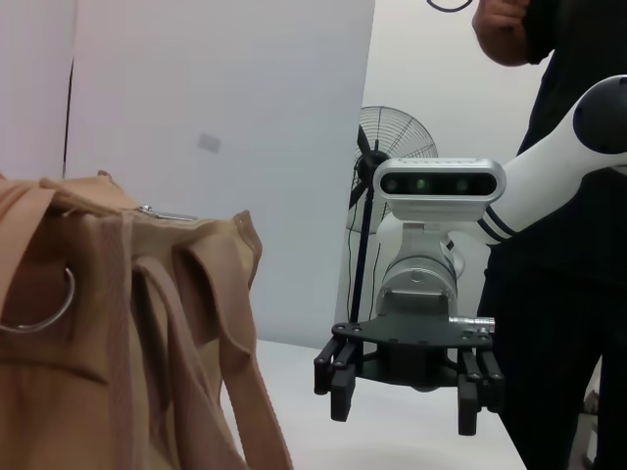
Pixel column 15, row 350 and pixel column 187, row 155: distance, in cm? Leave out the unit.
61.5
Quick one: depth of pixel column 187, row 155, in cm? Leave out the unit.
82.8
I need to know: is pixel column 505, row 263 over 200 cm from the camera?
no
